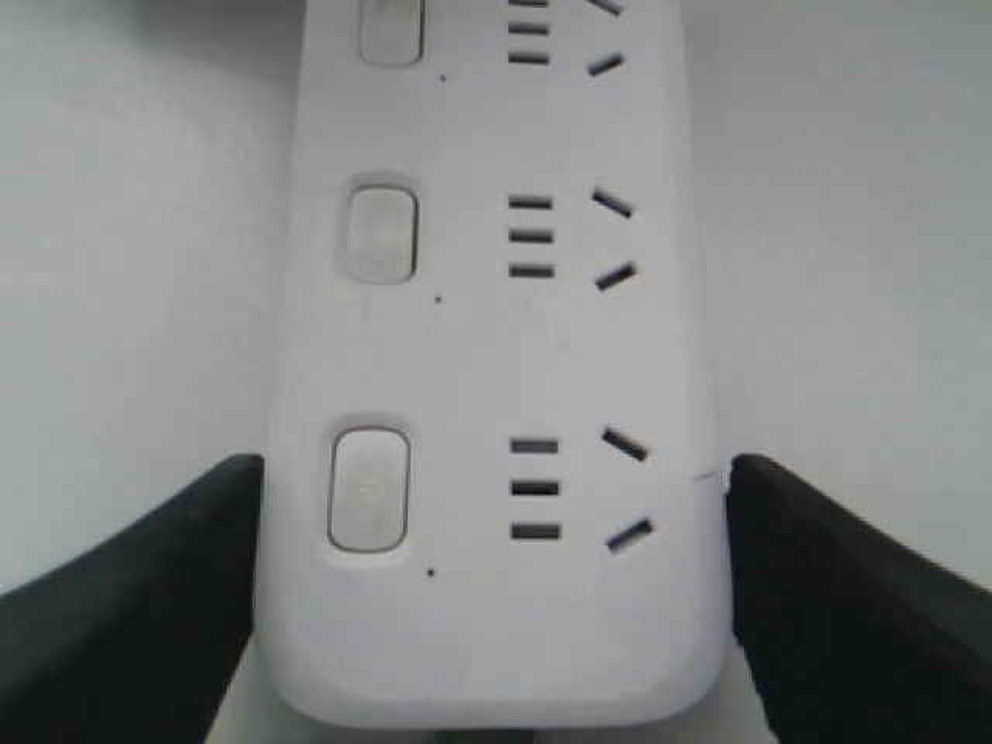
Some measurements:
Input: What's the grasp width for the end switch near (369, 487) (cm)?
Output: 1.1 cm wide.
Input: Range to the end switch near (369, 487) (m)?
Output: The end switch near (369, 487) sits about 0.113 m away.
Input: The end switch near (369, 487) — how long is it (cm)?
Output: 1.8 cm.
